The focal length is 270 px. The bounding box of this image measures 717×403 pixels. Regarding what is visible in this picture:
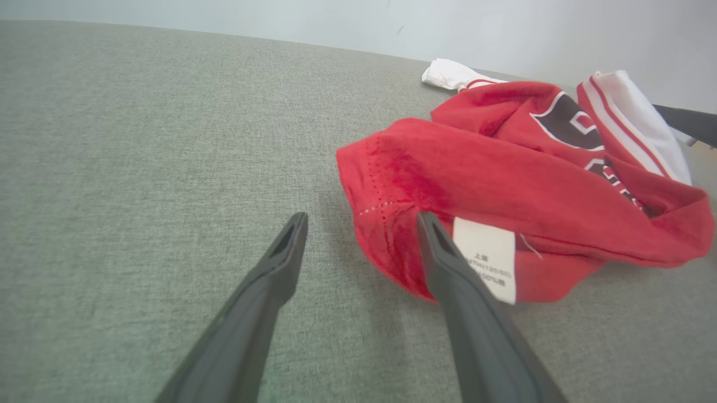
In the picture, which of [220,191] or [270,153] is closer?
[220,191]

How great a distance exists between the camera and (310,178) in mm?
156

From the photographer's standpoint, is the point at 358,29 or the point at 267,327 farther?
the point at 358,29

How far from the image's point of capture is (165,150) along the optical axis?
14.7 cm

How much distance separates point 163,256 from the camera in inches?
4.46

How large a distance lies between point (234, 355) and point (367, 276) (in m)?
0.08

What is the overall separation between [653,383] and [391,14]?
570 millimetres

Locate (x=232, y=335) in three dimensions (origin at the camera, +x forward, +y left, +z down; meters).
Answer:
(0.061, 0.029, 0.028)

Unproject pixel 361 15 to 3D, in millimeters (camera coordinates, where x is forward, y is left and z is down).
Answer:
(461, -3, -348)

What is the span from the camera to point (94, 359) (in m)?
0.09

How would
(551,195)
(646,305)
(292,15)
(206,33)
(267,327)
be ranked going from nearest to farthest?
(267,327)
(551,195)
(646,305)
(206,33)
(292,15)

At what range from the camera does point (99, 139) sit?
0.14 m

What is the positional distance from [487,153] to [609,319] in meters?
0.13

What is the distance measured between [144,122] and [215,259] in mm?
109

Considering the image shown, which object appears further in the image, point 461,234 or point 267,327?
point 461,234

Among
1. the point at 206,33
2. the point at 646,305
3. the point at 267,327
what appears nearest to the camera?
the point at 267,327

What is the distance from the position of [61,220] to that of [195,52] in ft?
0.64

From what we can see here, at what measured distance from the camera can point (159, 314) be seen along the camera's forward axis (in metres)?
0.10

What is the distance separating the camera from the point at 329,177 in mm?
160

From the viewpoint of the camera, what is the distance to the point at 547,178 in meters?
0.13

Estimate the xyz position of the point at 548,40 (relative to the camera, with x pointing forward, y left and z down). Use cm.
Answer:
(55.9, -40.8, -37.5)

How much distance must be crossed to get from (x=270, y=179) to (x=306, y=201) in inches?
0.95

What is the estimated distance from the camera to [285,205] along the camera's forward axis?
0.464ft
